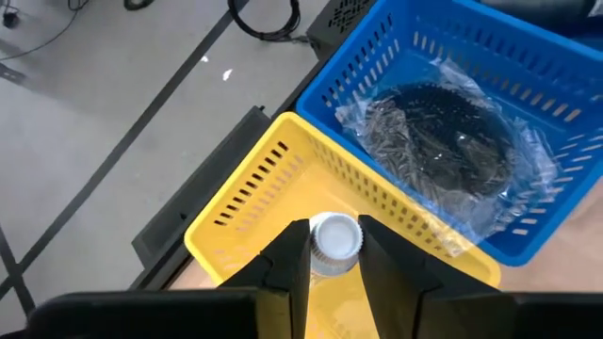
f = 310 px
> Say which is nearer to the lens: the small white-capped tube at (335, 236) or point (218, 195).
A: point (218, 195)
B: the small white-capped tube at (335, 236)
B
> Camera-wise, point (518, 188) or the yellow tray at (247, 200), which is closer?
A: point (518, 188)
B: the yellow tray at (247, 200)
A
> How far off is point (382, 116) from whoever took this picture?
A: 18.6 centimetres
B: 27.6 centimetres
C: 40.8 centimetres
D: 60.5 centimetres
A
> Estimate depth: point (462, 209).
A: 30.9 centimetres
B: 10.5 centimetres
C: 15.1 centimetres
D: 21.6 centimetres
C
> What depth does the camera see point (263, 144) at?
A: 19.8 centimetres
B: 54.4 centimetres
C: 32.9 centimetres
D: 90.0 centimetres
A
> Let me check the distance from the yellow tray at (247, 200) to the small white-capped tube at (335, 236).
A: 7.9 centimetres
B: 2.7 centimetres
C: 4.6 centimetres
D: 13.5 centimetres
D
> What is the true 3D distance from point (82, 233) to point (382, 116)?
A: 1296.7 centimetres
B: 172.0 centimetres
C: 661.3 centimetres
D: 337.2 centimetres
B
